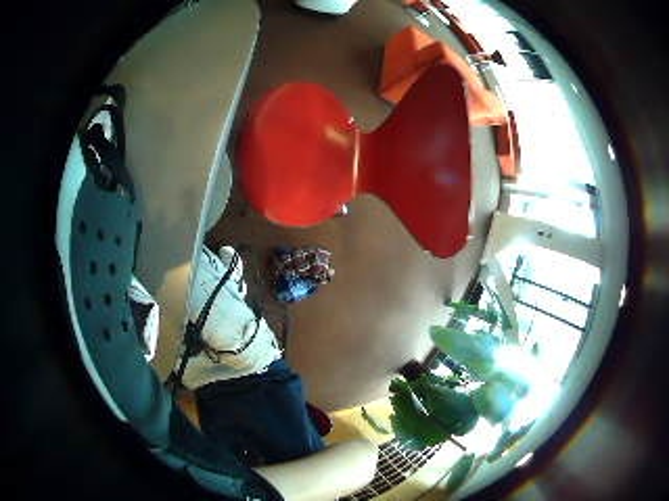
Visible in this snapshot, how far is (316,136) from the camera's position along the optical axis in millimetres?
398

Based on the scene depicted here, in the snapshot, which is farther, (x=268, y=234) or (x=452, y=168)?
(x=268, y=234)

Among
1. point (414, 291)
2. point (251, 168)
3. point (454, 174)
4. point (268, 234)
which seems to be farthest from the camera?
point (414, 291)

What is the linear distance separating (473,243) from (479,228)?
207 millimetres

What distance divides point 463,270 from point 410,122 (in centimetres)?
188.6

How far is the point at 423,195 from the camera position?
1.078ft

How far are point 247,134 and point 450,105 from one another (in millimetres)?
468

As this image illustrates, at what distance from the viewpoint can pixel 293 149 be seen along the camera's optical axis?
38.5 cm

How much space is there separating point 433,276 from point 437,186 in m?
1.33

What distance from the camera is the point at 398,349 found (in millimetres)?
1394

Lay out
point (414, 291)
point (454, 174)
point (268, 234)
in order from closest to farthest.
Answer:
point (454, 174)
point (268, 234)
point (414, 291)

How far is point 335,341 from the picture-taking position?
1.07 meters

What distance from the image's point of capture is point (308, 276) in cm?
82.6

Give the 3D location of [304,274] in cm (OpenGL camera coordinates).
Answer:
(-17.4, -23.9, -80.8)

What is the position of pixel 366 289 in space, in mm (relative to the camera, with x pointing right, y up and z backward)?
(202, -422, -1070)

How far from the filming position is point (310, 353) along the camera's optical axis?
1023mm

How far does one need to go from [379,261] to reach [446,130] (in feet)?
3.02

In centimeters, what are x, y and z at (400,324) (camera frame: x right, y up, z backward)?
(57.5, -88.7, -128.8)

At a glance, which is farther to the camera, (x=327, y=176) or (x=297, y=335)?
(x=297, y=335)

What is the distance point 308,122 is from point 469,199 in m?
0.42

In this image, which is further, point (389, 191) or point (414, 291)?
point (414, 291)

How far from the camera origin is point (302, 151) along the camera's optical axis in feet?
1.29

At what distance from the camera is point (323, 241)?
90.2 cm
